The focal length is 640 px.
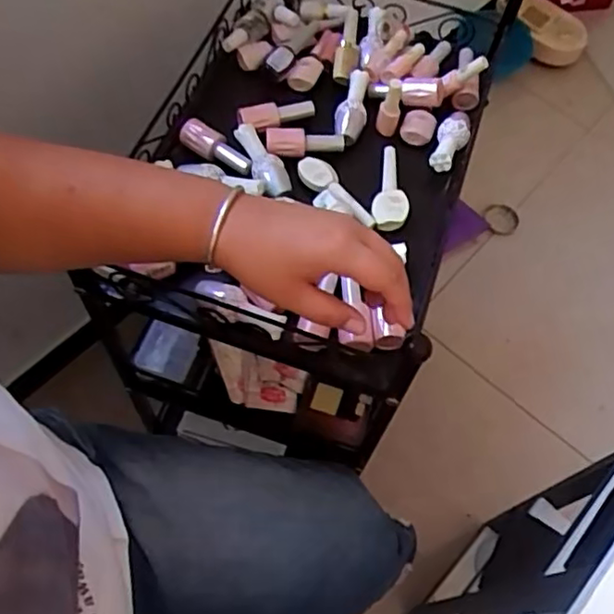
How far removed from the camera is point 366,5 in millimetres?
785

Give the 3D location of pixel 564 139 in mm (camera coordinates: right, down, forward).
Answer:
(639, -416, 1577)

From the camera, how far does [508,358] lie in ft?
4.45

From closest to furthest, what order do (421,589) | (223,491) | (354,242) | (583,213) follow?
(354,242) < (223,491) < (421,589) < (583,213)

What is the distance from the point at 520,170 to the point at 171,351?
1037mm

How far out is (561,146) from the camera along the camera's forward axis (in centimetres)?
156.2

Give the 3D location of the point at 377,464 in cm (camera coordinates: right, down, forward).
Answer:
(13.8, 30.6, 124.9)

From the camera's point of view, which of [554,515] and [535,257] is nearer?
[554,515]

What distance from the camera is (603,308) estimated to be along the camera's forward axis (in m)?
1.43

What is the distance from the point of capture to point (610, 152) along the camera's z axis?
5.200ft

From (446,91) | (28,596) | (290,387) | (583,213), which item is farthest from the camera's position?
(583,213)

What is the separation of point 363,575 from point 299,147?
1.490 feet

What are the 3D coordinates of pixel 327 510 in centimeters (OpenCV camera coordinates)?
(2.1, 21.0, 66.3)

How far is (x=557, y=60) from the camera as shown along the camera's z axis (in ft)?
5.46

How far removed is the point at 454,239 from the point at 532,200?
0.774ft

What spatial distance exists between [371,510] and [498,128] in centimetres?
114.1

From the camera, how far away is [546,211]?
4.904 feet

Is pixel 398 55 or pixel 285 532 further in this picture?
pixel 398 55

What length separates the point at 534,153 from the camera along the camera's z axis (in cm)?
153.0

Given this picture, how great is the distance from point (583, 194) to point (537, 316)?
373mm

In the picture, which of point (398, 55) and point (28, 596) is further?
point (398, 55)

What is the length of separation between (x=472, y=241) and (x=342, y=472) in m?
0.83

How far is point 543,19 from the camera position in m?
1.64
